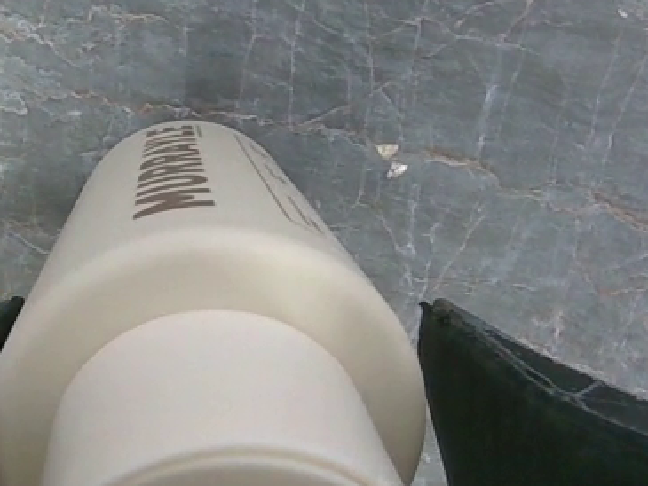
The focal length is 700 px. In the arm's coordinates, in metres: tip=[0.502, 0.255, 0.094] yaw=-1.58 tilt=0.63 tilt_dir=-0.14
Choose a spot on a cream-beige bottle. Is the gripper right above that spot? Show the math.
Cream-beige bottle: pixel (205, 410)
Spot straight below the gripper: (222, 323)
Error right in the image: about -0.008 m
Error up in the image: about 0.017 m (measured parallel to the ground, though from here the point appears below the landing spot)
Image right, in the arm's axes = (cos(yaw), sin(yaw)) = (cos(-1.58), sin(-1.58)) = (-0.009, -1.000)
Image up, in the arm's axes = (-sin(yaw), cos(yaw)) = (1.000, -0.009)
Move = error right * image right + error up * image up = -0.008 * (-0.009, -1.000) + 0.017 * (1.000, -0.009) = (0.017, 0.008) m
Goal = tip + move = (0.502, 0.255) + (0.017, 0.008) = (0.519, 0.263) m
Length of the move = sqrt(0.017^2 + 0.008^2) = 0.019 m
Lined up (within 0.02 m)? 0.019 < 0.02, so yes
